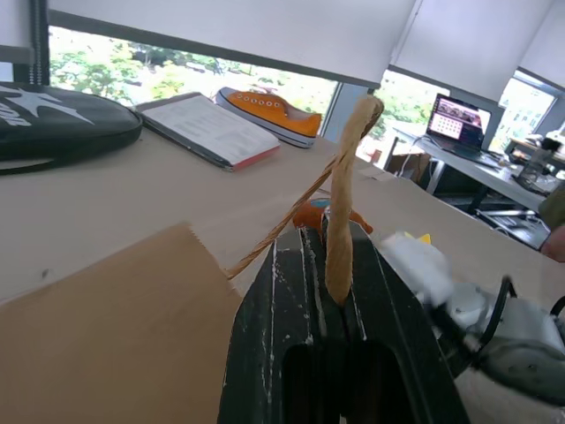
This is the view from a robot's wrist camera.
The camera's distance to the point at [15, 167] is greater than its distance to the point at [466, 386] by 8.3 centimetres.
The handle near [340, 222] lies at roughly 6.8 centimetres from the camera.
As the crow flies, the point at [28, 43] to the handle near [340, 222] is 74.6 centimetres.
From the point at [15, 167] to the point at [105, 152] it is 11.4 centimetres.
From where the picture was taken, the point at [105, 152] is about 47.5 centimetres away.
The estimated distance from the point at [56, 115] to the point at [232, 97] is 39.6 centimetres.
From where the picture was taken, the point at [232, 97] is about 77.9 centimetres away.
